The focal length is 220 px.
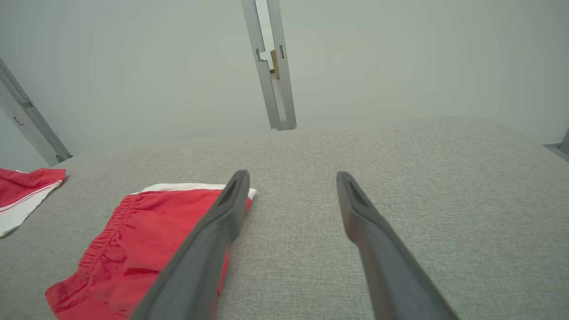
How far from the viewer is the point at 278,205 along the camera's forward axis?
0.267 metres

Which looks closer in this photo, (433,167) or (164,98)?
(433,167)

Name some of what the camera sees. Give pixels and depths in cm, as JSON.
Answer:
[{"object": "red garment", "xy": [134, 249], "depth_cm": 19.0}]

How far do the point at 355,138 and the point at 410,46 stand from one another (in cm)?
42.5

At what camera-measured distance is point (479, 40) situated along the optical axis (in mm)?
575

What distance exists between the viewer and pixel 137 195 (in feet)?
0.796

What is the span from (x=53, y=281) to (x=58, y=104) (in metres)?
0.954

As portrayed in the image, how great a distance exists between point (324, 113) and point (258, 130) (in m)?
0.243

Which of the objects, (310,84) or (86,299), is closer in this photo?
(86,299)

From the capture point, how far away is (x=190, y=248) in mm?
64

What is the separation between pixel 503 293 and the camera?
0.157m

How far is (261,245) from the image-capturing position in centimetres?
22.5

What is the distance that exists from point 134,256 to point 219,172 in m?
0.177

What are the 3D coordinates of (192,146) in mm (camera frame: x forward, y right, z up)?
(457, -193, 25)

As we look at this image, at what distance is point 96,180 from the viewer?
400mm

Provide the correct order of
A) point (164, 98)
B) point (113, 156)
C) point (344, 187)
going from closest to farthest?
point (344, 187) → point (113, 156) → point (164, 98)

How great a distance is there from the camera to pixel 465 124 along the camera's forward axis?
383 mm

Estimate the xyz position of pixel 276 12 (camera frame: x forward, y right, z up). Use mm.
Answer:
(594, -20, 403)
